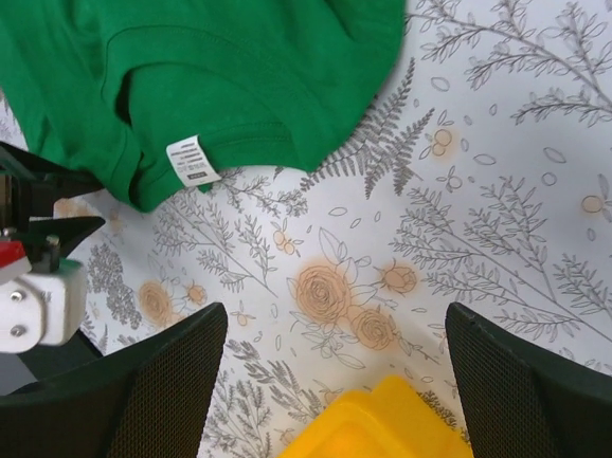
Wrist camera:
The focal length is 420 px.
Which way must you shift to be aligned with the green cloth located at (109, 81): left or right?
The green cloth located at (109, 81)? left.
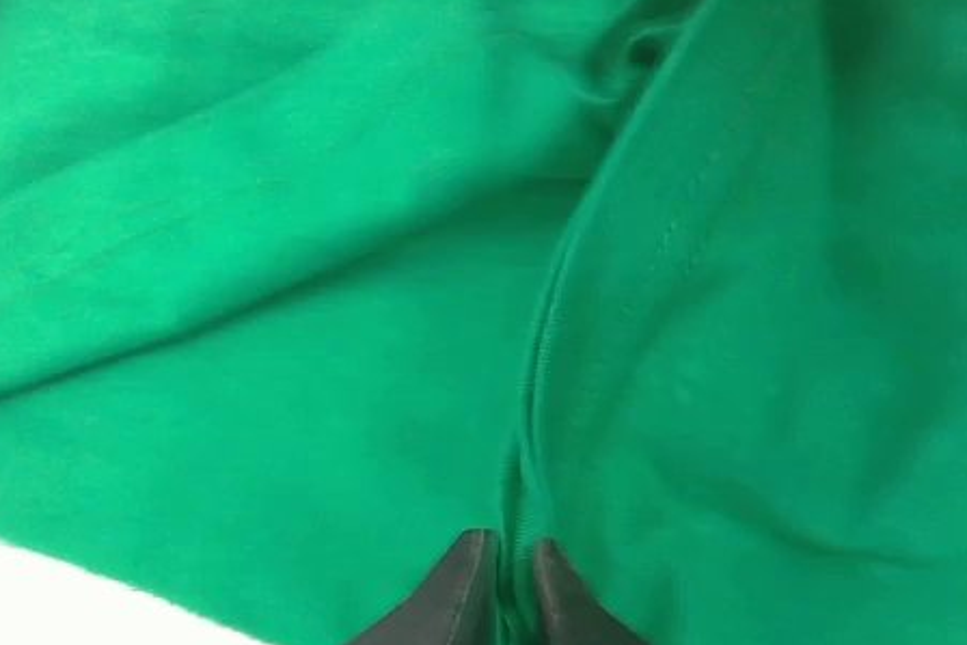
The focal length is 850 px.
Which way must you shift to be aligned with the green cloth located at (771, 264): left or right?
The green cloth located at (771, 264)? right.
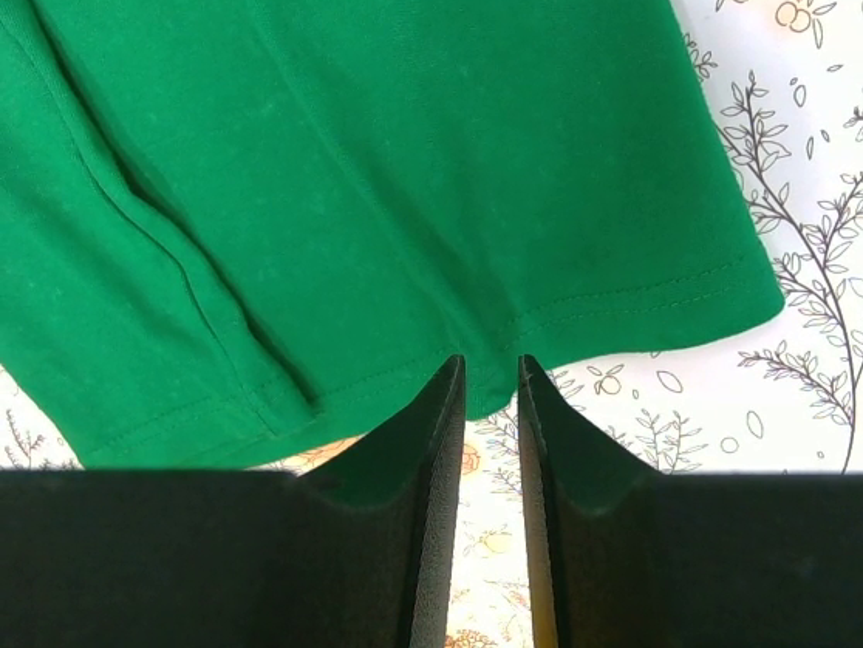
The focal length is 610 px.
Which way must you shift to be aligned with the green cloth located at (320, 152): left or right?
The green cloth located at (320, 152)? left.
